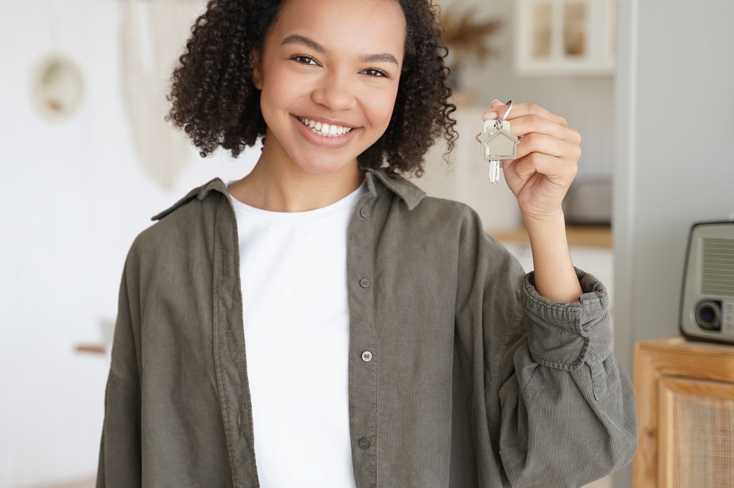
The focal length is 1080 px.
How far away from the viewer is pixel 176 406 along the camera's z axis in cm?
138

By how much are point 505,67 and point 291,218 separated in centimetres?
515

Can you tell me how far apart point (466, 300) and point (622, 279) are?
98cm

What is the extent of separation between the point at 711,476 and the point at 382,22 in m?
1.04

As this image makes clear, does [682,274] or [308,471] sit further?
[682,274]

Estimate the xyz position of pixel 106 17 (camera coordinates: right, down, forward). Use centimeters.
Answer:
(-117, -102, 479)

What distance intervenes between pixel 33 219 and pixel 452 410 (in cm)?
360

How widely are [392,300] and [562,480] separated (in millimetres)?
288

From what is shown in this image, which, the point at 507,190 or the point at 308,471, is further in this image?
the point at 507,190

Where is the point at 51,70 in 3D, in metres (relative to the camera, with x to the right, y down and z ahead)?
(-1.38, -0.76, 4.62)

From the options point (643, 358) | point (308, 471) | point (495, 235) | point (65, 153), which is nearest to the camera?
point (308, 471)

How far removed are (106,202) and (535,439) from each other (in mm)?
3905

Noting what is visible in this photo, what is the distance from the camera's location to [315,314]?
52.8 inches

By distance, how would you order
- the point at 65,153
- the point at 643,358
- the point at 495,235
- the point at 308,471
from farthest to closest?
the point at 495,235
the point at 65,153
the point at 643,358
the point at 308,471

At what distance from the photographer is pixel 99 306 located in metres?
4.86

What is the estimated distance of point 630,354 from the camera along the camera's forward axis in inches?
86.9

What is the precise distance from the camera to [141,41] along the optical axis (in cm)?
489

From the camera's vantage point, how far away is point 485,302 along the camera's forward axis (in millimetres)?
1324

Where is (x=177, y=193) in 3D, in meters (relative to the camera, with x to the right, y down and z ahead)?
(-0.90, -0.24, 5.08)

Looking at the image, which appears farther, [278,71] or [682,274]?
[682,274]

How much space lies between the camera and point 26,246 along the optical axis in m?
4.58

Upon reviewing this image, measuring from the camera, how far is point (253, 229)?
1401 millimetres

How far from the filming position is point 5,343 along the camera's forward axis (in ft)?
14.8
